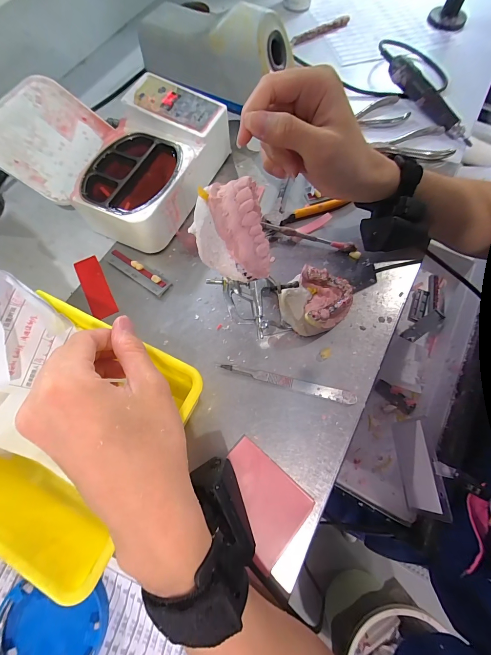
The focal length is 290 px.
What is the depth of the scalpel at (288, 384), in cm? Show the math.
Opposite edges: (219, 366), (357, 400)
True size ≈ 13.6 cm
Size in the image = √((357 − 219)² + (400 − 366)²) = 142 px
Distance = focal length × true size / size in the image = 290 × 13.6 / 142 = 27.8 cm
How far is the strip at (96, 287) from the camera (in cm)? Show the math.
Opposite edges: (83, 259), (107, 317)
True size ≈ 7.0 cm
Size in the image = √((107 − 83)² + (317 − 259)²) = 63 px
Distance = focal length × true size / size in the image = 290 × 7.0 / 63 = 32.2 cm
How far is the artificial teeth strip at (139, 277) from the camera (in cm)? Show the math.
Opposite edges: (110, 252), (166, 291)
True size ≈ 7.6 cm
Size in the image = √((166 − 110)² + (291 − 252)²) = 68 px
Distance = focal length × true size / size in the image = 290 × 7.6 / 68 = 32.4 cm
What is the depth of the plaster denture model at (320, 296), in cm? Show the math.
Opposite edges: (345, 279), (296, 333)
True size ≈ 7.3 cm
Size in the image = √((345 − 296)² + (333 − 279)²) = 73 px
Distance = focal length × true size / size in the image = 290 × 7.3 / 73 = 29.0 cm
